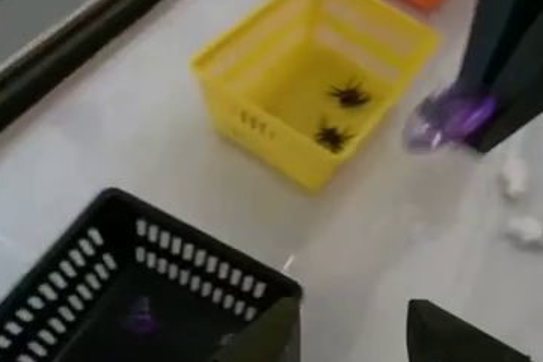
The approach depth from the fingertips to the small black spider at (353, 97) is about 291 millimetres.
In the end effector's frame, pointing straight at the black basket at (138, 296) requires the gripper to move down.
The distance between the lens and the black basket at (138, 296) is 266 millimetres.
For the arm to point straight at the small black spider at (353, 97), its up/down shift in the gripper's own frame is 27 millimetres up.
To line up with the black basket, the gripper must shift left.
